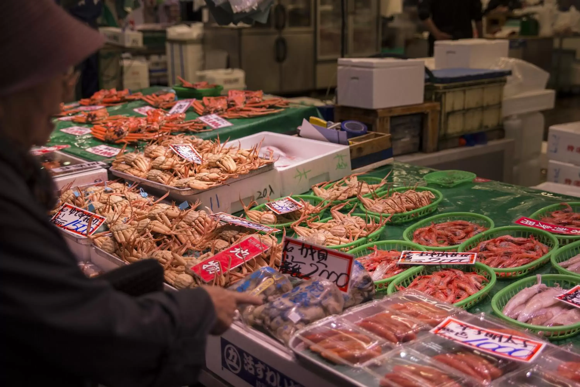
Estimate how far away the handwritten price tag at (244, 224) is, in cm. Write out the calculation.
Opposite edges: (212, 214), (276, 232)
Real size ≈ 28.7 cm
Size in the image = √((276 - 212)² + (232 - 214)²) = 66 px
Focal length ≈ 570 px
Depth = focal length × real size / size in the image = 570 × 28.7 / 66 = 247.9 cm
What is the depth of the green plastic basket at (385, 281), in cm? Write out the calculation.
Opposite edges: (374, 285), (424, 249)
Real size ≈ 26.5 cm
Size in the image = √((424 - 374)² + (285 - 249)²) = 62 px
Depth = focal length × real size / size in the image = 570 × 26.5 / 62 = 243.6 cm
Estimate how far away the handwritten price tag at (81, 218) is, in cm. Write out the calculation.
Opposite edges: (57, 212), (98, 228)
Real size ≈ 20.5 cm
Size in the image = √((98 - 57)² + (228 - 212)²) = 44 px
Depth = focal length × real size / size in the image = 570 × 20.5 / 44 = 265.6 cm
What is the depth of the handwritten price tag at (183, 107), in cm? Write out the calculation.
Opposite edges: (168, 112), (195, 99)
Real size ≈ 25.2 cm
Size in the image = √((195 - 168)² + (112 - 99)²) = 30 px
Depth = focal length × real size / size in the image = 570 × 25.2 / 30 = 478.8 cm
